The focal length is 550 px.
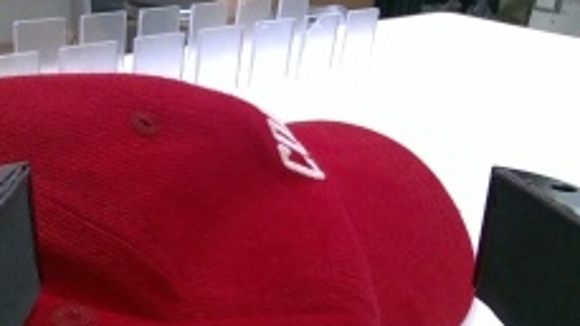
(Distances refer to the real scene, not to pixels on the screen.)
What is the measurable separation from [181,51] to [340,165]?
0.384 ft

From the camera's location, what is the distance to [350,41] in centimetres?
36.7

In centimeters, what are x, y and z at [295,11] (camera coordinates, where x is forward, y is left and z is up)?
(41.1, -0.2, 11.2)

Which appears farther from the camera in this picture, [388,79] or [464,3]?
[464,3]

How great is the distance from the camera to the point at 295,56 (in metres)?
0.338

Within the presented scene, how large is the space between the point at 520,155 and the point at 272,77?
15.4 cm

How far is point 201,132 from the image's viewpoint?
142mm

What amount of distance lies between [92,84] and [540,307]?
0.344ft

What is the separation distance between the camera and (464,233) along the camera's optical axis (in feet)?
0.741

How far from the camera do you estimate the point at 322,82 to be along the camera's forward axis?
1.200ft

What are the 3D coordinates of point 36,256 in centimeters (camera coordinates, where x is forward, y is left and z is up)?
(8.2, 4.0, -1.5)

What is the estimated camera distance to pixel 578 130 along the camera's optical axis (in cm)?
39.8

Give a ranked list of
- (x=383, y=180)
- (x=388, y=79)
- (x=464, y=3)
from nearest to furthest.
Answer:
(x=383, y=180) → (x=388, y=79) → (x=464, y=3)

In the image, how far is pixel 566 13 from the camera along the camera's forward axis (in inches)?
96.41

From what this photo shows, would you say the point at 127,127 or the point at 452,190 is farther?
the point at 452,190

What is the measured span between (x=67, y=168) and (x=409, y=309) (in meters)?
0.117

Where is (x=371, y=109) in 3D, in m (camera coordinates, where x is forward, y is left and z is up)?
(0.396, -0.054, 0.037)

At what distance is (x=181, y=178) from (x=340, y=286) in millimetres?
45

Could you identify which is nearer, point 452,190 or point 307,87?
point 452,190

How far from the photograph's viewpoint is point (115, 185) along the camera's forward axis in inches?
4.59

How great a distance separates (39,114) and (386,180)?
0.444 feet

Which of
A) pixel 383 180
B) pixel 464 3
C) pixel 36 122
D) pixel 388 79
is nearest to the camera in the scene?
pixel 36 122

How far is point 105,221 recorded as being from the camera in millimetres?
110
